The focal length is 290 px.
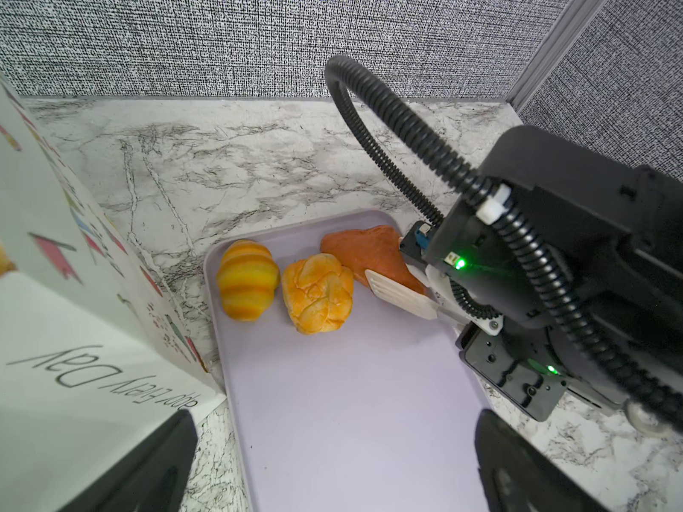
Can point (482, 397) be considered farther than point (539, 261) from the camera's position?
Yes

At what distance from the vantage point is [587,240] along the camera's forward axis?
0.105 metres

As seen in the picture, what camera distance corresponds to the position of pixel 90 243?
115 millimetres

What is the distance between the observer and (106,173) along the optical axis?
372 millimetres

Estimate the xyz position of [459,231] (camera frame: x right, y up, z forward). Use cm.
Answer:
(5.1, 1.0, 12.8)

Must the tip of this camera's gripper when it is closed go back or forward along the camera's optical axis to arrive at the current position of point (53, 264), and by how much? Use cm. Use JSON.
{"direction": "back", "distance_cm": 2.0}

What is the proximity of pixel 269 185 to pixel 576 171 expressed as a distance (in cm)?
37.5

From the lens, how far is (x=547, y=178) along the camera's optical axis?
104 mm

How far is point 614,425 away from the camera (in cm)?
36.4

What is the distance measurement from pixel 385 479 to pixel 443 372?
0.126 m

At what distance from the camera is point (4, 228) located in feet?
0.197

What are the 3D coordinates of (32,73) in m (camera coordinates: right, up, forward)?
(-0.453, 0.249, 0.409)

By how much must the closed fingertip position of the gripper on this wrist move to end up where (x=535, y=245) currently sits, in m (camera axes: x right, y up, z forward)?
(0.076, 0.056, 0.016)

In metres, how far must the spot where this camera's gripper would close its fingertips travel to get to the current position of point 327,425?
0.226

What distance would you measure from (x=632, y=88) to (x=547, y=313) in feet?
2.178

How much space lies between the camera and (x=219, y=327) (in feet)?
1.018

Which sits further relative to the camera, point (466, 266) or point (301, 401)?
point (301, 401)

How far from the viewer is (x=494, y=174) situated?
11.1 centimetres

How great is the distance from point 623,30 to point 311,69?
1.833 ft

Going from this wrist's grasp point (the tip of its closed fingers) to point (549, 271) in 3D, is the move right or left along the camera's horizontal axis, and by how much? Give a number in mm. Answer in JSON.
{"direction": "right", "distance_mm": 82}

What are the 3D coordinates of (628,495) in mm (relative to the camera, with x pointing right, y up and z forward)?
(325, -255, 327)

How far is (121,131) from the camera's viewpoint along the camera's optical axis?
409 millimetres

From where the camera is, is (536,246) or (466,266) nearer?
(536,246)

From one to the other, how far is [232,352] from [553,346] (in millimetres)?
278

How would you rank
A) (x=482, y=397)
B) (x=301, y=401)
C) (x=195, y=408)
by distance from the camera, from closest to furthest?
(x=195, y=408), (x=301, y=401), (x=482, y=397)

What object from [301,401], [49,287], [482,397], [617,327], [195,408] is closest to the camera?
[49,287]

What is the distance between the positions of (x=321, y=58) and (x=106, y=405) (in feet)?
1.832
